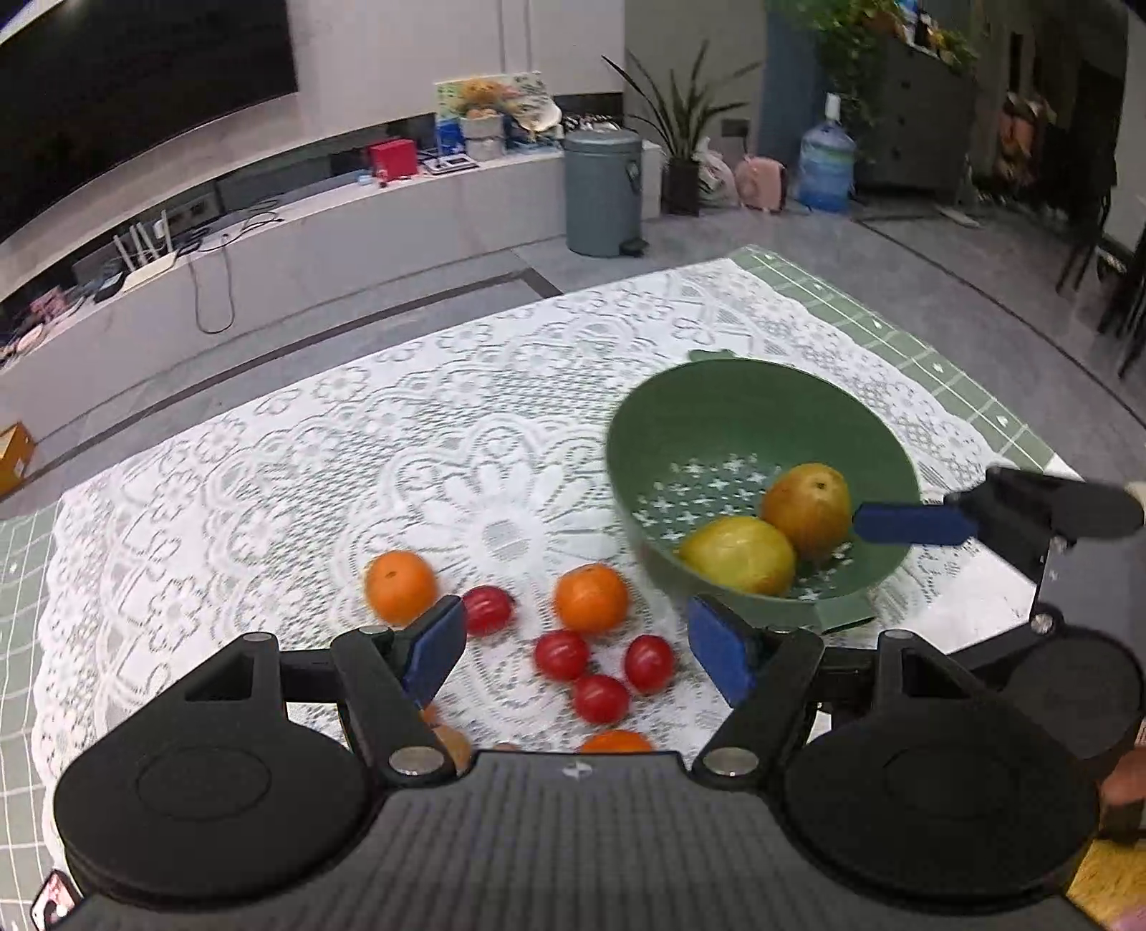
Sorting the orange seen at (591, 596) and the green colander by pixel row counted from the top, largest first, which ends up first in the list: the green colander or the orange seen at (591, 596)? the orange
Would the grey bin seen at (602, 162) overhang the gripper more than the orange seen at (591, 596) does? yes
